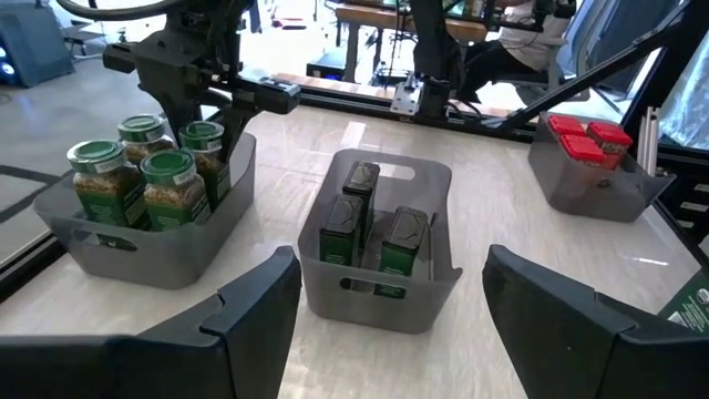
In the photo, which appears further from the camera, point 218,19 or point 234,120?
point 234,120

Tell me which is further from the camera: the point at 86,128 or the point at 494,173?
the point at 86,128

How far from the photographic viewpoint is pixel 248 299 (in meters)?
0.071

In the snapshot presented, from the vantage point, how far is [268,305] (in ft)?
0.252

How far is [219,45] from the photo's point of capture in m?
0.317

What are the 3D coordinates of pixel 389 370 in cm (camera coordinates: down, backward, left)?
(14.8, -31.6, -2.8)

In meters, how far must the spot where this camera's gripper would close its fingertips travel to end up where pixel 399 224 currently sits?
0.240

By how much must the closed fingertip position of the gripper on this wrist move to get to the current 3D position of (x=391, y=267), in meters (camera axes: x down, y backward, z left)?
(0.041, -0.228, -0.022)

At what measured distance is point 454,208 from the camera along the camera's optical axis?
1.807ft

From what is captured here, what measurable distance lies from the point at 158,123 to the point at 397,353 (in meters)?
0.348

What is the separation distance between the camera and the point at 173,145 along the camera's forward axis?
0.410 m

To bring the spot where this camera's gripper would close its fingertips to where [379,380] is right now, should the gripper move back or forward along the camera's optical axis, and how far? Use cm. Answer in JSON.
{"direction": "forward", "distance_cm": 19.9}

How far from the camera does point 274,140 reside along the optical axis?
65.4cm

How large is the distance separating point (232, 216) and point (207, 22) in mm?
215

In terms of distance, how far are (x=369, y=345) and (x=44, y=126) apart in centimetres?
327.3

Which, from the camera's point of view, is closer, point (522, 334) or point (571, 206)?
point (522, 334)

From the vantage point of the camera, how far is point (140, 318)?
335 millimetres

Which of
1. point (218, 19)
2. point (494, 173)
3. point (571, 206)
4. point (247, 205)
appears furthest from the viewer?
point (494, 173)

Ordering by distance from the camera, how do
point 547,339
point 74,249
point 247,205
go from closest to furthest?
1. point 547,339
2. point 74,249
3. point 247,205

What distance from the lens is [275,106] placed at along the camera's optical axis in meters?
0.341

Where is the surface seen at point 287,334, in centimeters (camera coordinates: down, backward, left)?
(3.3, -9.0, 1.8)

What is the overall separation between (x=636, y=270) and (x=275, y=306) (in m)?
0.561

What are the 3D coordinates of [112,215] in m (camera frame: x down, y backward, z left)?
(0.013, -0.366, 0.252)

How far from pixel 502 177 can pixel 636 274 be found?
0.244 meters

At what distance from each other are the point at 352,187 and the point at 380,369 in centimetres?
19.0

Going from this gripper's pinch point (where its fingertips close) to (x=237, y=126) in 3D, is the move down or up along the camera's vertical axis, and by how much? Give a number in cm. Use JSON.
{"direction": "up", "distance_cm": 9.6}

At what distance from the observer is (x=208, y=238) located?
38.0 centimetres
